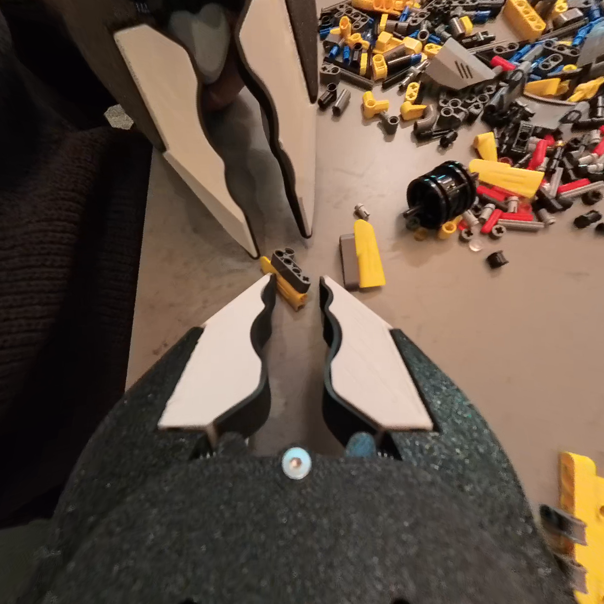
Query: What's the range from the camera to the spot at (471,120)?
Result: approximately 16.8 cm
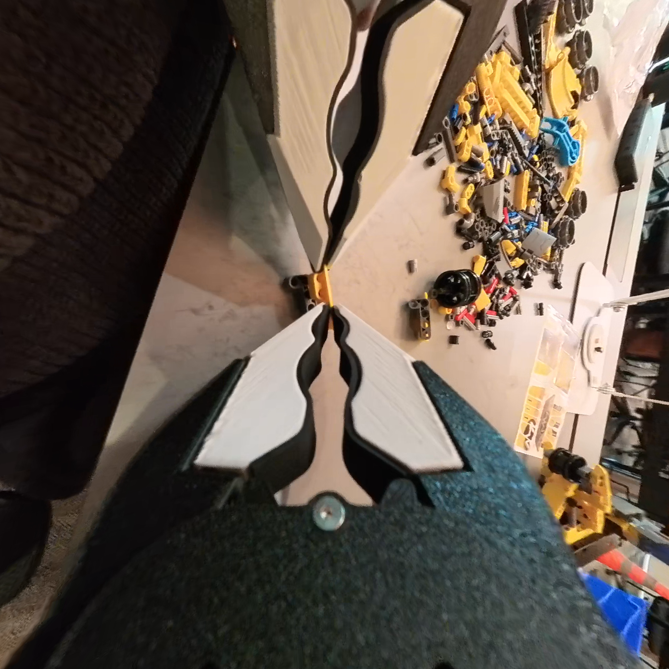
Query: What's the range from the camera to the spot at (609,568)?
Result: approximately 316.4 cm
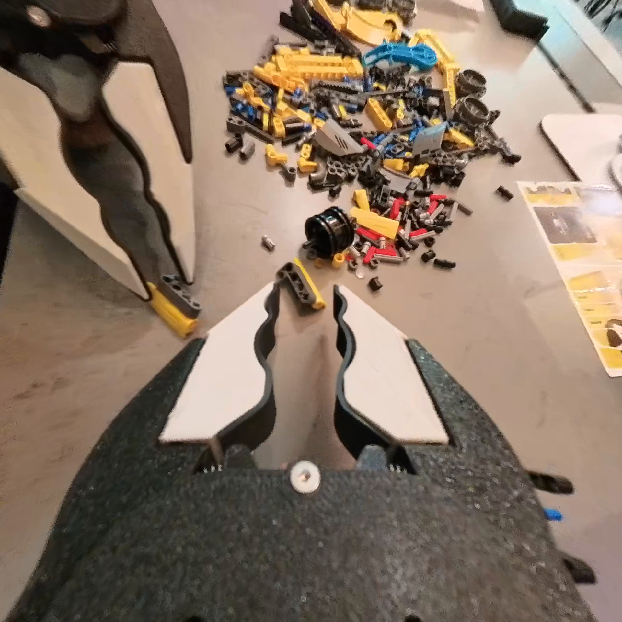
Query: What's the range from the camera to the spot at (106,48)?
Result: approximately 11.0 cm
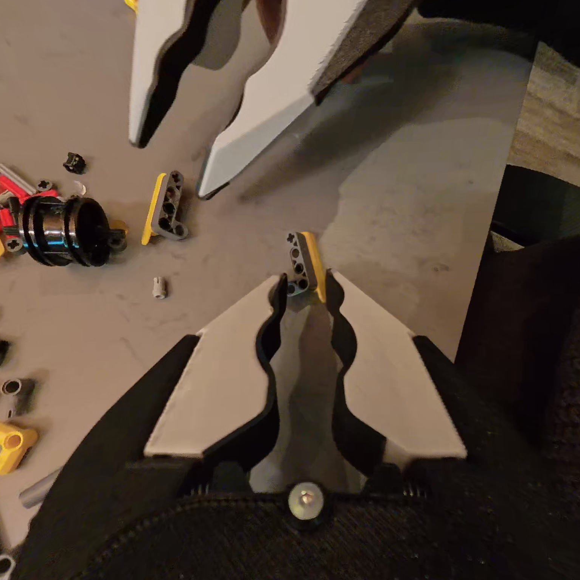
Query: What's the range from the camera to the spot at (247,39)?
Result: approximately 21.8 cm
